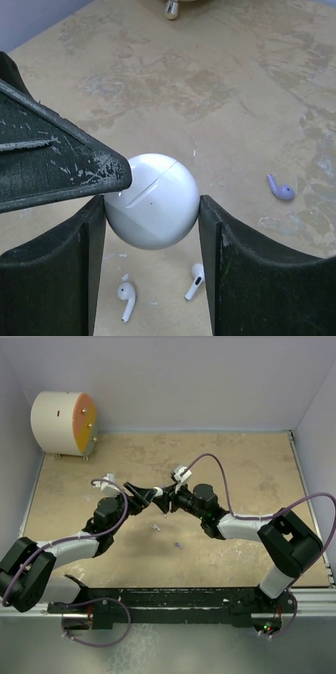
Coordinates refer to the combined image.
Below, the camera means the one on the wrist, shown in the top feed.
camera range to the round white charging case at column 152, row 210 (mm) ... 132
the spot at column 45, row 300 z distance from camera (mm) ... 64
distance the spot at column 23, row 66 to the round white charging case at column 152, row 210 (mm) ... 472
